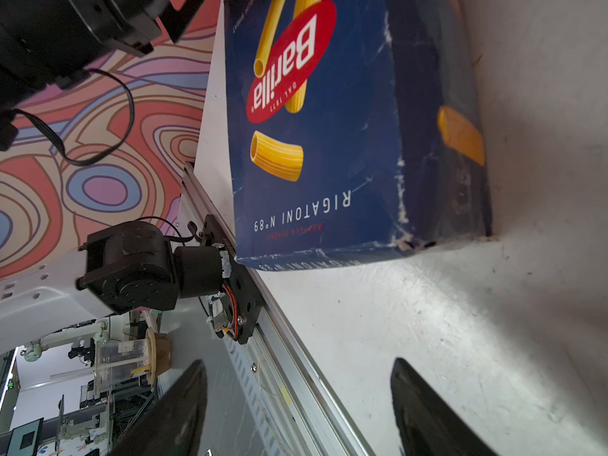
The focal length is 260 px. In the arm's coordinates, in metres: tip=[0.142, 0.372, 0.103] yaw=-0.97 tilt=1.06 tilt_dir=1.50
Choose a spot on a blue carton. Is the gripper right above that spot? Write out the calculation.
Blue carton: pixel (358, 159)
Going straight down, the gripper lands at: (417, 330)
Gap right in the picture ≈ 0.018 m (as if seen from straight overhead; perspective puts the point's pixel left of the landing spot)
Gap up in the picture ≈ 0.075 m
Picture right, in the arm's axes = (cos(yaw), sin(yaw)) = (cos(-0.97), sin(-0.97)) = (0.565, -0.825)
Picture up, in the arm's axes = (-sin(yaw), cos(yaw)) = (0.825, 0.565)
Move = gap right × picture right + gap up × picture up = 0.018 × (0.565, -0.825) + 0.075 × (0.825, 0.565) = (0.072, 0.028) m
New position = tip + move = (0.142, 0.372) + (0.072, 0.028) = (0.214, 0.400) m
Length of the move = √(0.072² + 0.028²) = 0.077 m
Lined up (within 0.02 m)? 0.077 ≥ 0.02, so no
